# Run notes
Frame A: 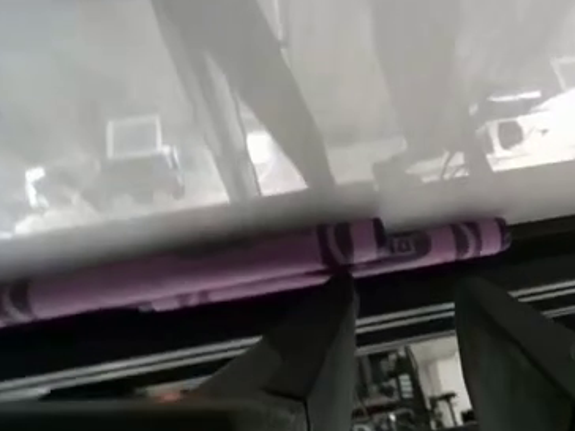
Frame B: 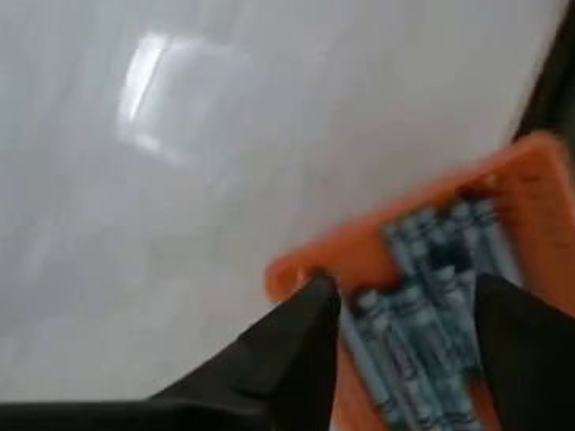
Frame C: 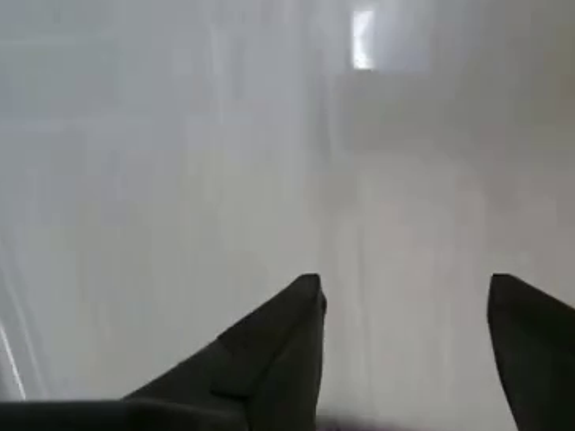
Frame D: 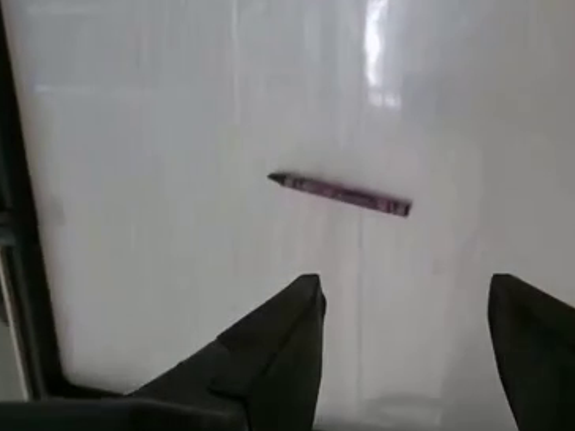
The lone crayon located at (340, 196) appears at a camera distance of 31 cm.
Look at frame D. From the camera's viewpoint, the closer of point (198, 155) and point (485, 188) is point (485, 188).
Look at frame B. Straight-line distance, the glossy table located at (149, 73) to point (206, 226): 6 cm.
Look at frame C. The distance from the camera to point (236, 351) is 7 cm.
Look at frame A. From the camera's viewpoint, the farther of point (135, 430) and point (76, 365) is point (76, 365).
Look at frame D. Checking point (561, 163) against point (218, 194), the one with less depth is point (561, 163).
